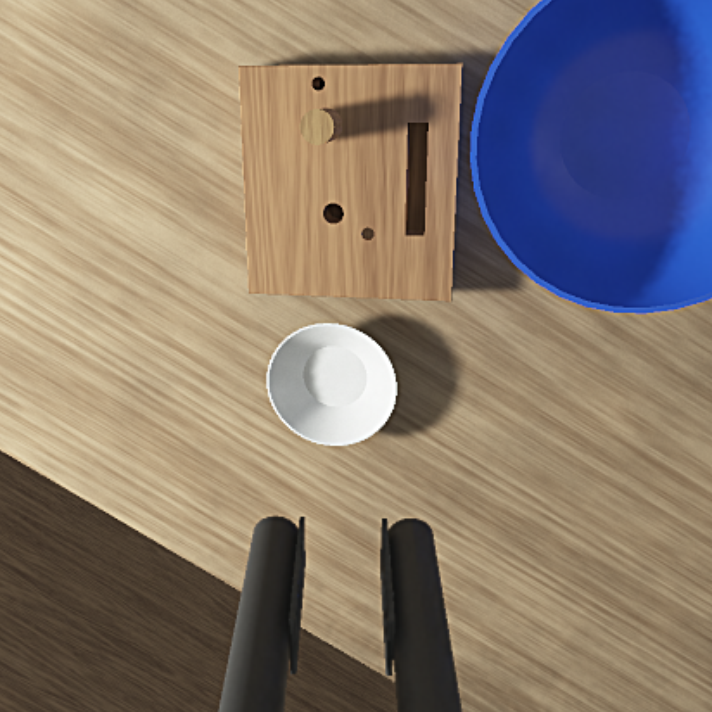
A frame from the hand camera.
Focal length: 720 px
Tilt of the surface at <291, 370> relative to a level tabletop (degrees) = 40°
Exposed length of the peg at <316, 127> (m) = 0.028m
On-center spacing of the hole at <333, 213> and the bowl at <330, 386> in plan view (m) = 0.107m
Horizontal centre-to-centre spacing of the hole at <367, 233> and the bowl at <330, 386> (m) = 0.098m
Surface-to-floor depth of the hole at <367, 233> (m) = 0.004m
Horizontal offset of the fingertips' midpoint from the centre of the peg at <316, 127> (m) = 0.083m
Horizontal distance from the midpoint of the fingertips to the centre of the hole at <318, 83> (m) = 0.103m
